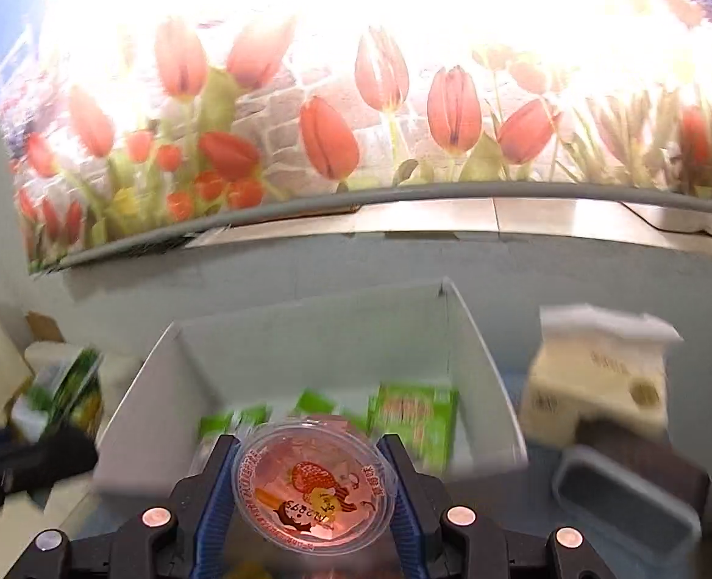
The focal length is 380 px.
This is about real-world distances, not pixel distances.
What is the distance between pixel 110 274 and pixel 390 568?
2.445ft

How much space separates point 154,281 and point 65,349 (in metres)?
0.559

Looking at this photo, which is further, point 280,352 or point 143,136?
point 143,136

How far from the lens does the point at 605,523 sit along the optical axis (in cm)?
20.5

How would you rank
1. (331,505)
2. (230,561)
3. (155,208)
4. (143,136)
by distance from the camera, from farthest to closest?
(155,208) > (143,136) > (230,561) > (331,505)

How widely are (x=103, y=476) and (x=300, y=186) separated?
372 mm

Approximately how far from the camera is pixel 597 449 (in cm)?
21.2

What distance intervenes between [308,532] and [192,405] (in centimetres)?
33.3

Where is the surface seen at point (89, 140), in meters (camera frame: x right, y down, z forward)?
(-0.403, -0.258, 0.450)

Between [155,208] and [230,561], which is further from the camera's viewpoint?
[155,208]

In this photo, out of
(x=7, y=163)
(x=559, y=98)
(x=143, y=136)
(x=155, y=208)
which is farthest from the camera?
(x=7, y=163)

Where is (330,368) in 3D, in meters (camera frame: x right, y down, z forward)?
(-0.027, 0.082, 0.384)

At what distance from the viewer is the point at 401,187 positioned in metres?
0.418

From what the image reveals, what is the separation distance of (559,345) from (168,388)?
14.16 inches

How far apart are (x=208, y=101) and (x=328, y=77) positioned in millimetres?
154

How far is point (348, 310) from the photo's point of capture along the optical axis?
35.8 cm

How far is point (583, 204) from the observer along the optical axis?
0.476 metres

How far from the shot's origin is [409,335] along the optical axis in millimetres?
369

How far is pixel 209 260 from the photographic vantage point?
56.8 centimetres

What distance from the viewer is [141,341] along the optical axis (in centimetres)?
74.0

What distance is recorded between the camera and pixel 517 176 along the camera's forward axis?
15.16 inches

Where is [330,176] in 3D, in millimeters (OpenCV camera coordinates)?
(-28, -135, 430)

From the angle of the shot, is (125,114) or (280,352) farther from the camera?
(125,114)
